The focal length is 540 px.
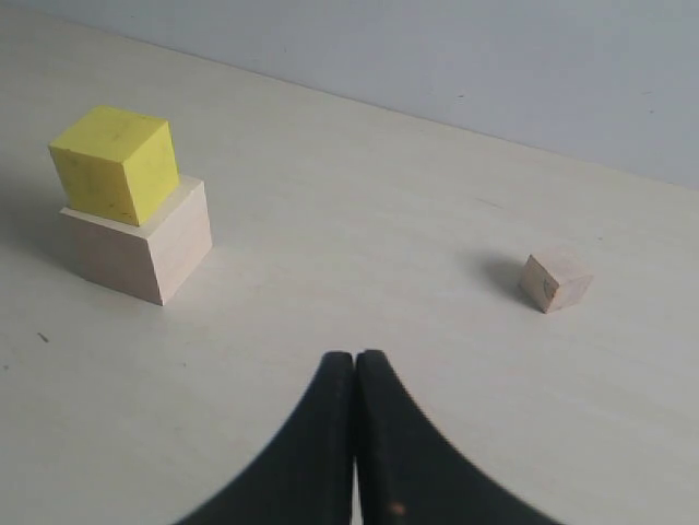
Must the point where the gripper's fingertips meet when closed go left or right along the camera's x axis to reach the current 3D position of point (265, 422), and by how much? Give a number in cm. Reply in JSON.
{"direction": "left", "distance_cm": 6.0}

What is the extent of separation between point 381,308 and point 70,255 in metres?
0.29

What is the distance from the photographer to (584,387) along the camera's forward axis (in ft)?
1.42

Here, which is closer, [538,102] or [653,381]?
[653,381]

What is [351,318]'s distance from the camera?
466 mm

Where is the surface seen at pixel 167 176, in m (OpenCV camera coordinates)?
(-0.144, -0.053, 0.435)

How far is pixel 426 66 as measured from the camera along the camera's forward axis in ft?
2.22

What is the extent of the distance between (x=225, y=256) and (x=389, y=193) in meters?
0.20

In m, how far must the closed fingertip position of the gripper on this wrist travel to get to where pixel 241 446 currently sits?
0.29

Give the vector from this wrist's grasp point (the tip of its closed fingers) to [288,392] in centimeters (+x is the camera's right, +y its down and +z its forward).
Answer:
(-4.6, 8.0, 29.0)

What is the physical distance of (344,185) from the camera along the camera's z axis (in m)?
0.60

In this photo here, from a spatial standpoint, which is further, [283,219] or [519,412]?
[283,219]

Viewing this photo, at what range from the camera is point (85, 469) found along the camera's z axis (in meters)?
0.36

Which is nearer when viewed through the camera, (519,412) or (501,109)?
(519,412)

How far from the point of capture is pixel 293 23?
71.5 centimetres

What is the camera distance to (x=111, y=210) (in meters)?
0.41

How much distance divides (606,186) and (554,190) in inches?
2.63

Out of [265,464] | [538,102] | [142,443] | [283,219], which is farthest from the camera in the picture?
[538,102]

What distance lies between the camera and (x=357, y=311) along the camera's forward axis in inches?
18.59

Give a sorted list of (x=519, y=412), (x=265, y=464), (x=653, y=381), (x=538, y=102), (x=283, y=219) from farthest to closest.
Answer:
(x=538, y=102), (x=283, y=219), (x=653, y=381), (x=519, y=412), (x=265, y=464)

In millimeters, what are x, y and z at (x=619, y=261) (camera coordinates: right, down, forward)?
(272, 20, 543)

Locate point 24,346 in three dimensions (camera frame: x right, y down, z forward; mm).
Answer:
(-252, 81, 424)

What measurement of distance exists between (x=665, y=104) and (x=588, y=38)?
11.2 centimetres

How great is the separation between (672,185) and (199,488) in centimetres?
60.9

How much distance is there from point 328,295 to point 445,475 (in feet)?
1.35

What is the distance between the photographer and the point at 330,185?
1.979 ft

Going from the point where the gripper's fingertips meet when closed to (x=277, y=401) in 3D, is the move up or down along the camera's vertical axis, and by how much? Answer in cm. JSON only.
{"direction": "down", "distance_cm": 8.5}
